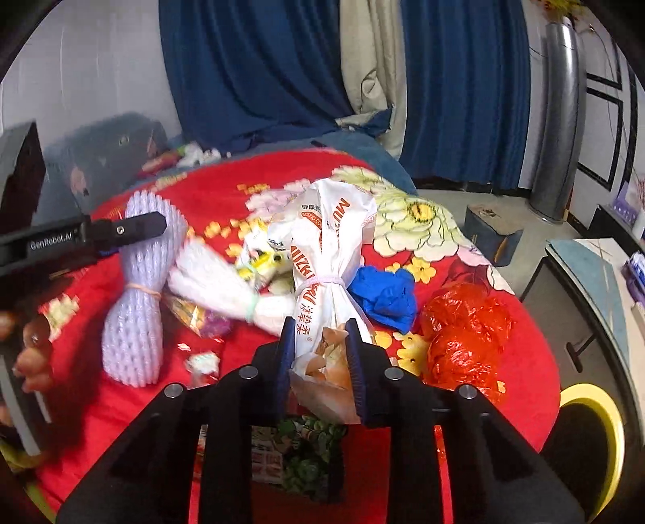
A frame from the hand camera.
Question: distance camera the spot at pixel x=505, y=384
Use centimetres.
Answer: Approximately 13.2 centimetres.

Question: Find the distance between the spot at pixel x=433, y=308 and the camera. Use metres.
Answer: Approximately 0.168 metres.

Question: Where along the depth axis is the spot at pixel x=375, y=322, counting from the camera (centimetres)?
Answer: Approximately 19.7 centimetres.

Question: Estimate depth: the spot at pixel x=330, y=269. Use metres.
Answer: Approximately 0.148 metres.

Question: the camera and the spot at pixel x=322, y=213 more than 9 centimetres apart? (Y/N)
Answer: Y.

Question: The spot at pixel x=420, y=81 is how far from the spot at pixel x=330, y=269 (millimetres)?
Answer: Approximately 1750 millimetres.

